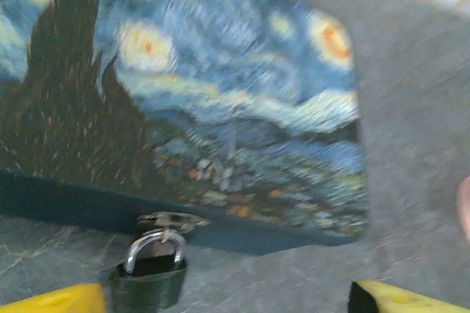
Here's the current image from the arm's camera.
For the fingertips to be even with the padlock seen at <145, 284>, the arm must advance 2 inches.
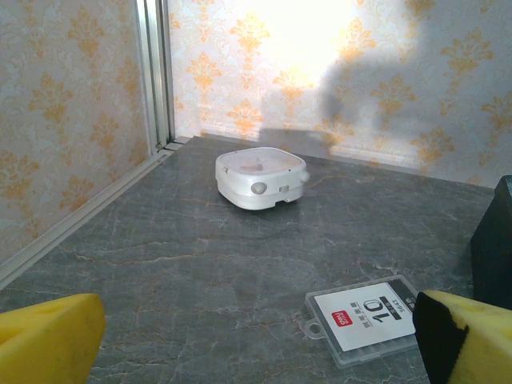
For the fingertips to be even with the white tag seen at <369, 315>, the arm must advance 4 inches.
